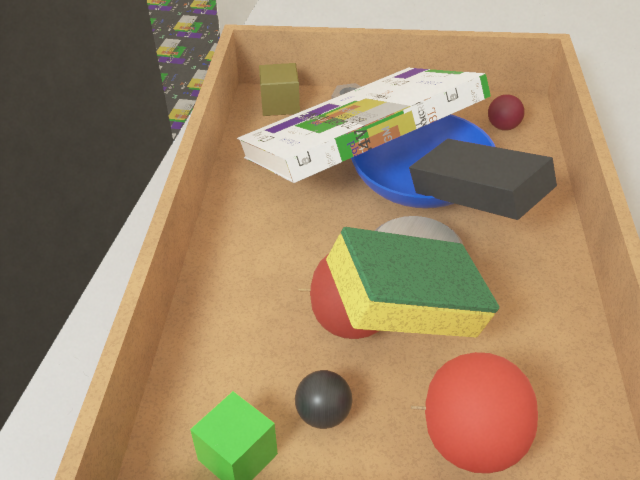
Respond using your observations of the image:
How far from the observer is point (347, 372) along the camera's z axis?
0.579m

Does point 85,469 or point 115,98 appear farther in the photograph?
point 115,98

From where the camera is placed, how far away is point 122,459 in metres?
0.524

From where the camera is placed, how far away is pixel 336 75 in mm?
876

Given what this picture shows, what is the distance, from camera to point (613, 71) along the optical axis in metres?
0.909

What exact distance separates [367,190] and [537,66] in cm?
27.6

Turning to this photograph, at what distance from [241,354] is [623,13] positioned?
0.774 meters

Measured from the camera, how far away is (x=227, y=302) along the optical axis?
2.081 feet

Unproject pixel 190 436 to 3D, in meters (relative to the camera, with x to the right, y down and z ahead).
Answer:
(-0.097, 0.147, 0.539)

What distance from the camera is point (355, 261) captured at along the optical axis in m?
0.503

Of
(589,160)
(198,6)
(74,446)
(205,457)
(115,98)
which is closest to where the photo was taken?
(74,446)

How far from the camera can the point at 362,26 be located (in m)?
1.003

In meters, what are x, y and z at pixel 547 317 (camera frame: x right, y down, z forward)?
(0.195, 0.066, 0.617)

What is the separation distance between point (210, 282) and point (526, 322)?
279mm

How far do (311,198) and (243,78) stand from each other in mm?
237

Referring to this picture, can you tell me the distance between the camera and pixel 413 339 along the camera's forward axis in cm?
60.2

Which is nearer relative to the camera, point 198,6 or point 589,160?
point 589,160
